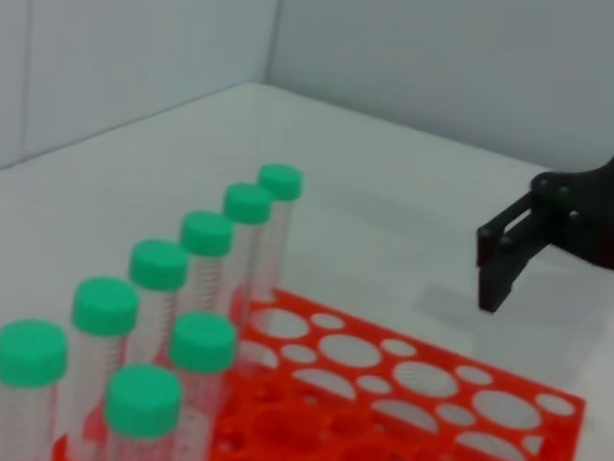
<question>Can you tell me whether the spot at <5, 202> or the spot at <136, 158> is closer to the camera?
a: the spot at <136, 158> b: the spot at <5, 202></question>
<answer>b: the spot at <5, 202></answer>
<question>What distance is there between the spot at <268, 274> and the spot at <5, 202>?
a: 8.6cm b: 26.3cm c: 15.1cm</question>
<answer>b: 26.3cm</answer>
<question>So how far away from us is the spot at <460, 414> in this picture?
a: 39.5cm b: 172.4cm c: 82.5cm</question>
<answer>a: 39.5cm</answer>
<question>Is the spot at <281, 277> farther from the camera than the spot at <268, 274>, or is it the other way around?
a: the spot at <281, 277> b: the spot at <268, 274></question>
<answer>a: the spot at <281, 277></answer>
<question>How far does the spot at <156, 120> lie from the point of view of this shot?
a: 40.9cm b: 113.1cm c: 80.6cm d: 57.4cm</question>
<answer>c: 80.6cm</answer>
<question>Let me check the distance from the spot at <460, 414> to the spot at <136, 158>.
a: 18.8cm b: 27.6cm c: 12.8cm d: 40.5cm</question>
<answer>d: 40.5cm</answer>
